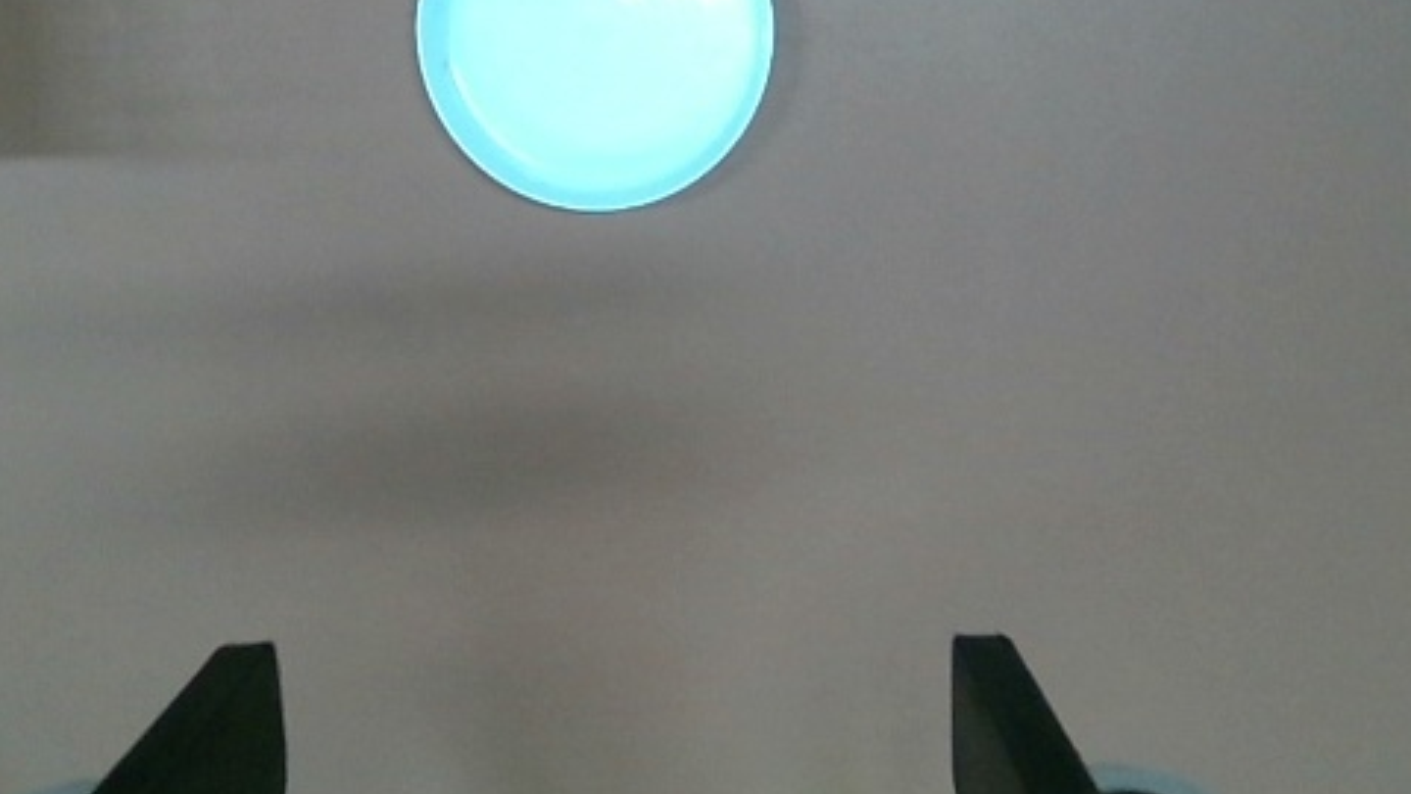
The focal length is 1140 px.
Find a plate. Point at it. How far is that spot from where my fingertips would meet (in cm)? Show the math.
Where the fingertips would meet: at (617, 660), depth ≈ 16.4 cm
Plate: at (598, 30), depth ≈ 60.3 cm
Ahead = object depth − fingertip depth = 60.3 − 16.4 = 43.9 cm
Right of the fingertips ≈ -3.9 cm
Down from the fingertips ≈ -17.4 cm
Straight-line distance = √(ahead² + right² + down²) = √(43.9² + (-3.9)² + (-17.4)²) = 47.4 cm
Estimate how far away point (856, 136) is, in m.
0.611
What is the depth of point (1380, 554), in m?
0.642
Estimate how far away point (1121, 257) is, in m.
0.618
